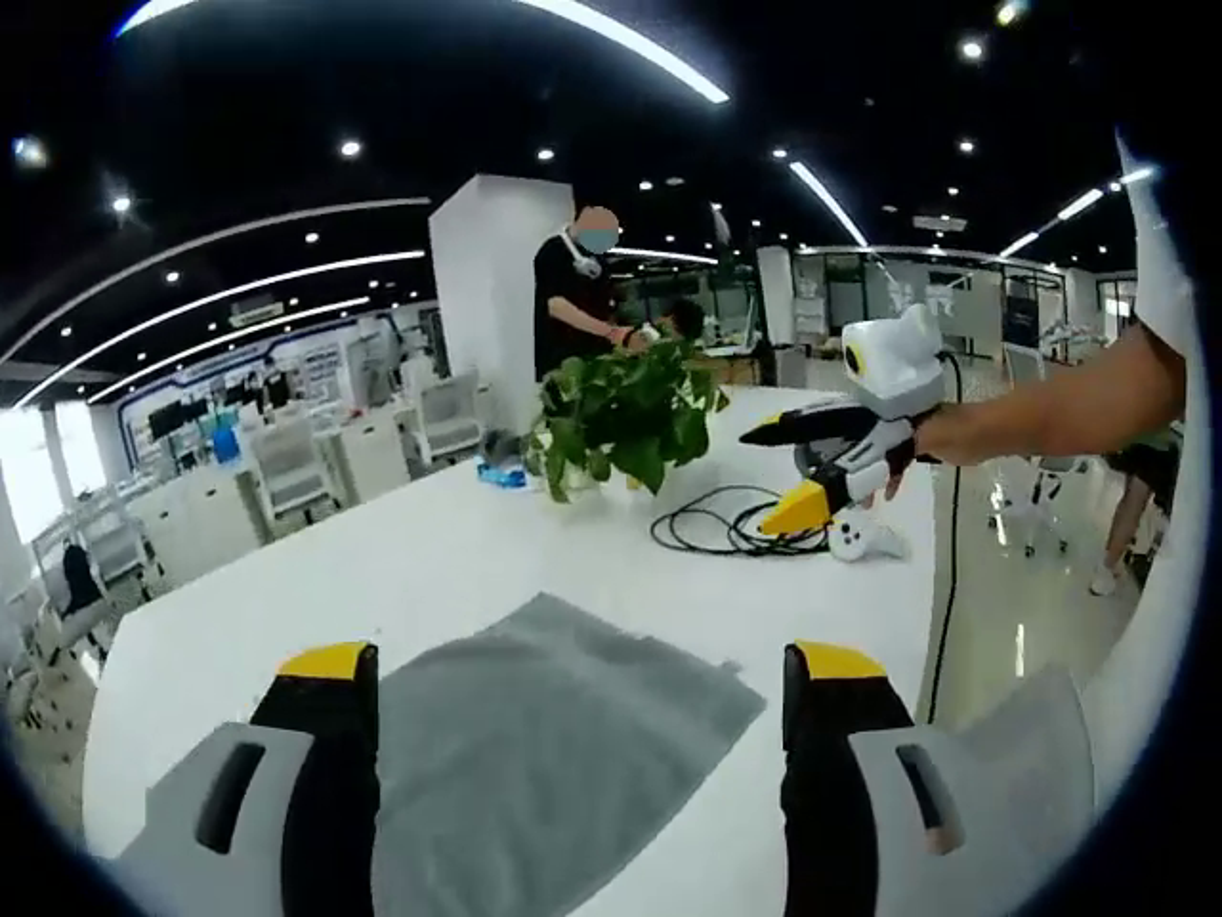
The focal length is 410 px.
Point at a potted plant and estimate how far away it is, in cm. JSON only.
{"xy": [631, 411], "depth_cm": 66.3}
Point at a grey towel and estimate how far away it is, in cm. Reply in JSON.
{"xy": [548, 736], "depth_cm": 33.2}
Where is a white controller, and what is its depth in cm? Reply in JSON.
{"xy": [854, 535], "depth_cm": 49.6}
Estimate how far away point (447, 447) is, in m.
2.656
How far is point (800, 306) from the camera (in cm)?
565.8
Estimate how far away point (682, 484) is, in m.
0.848
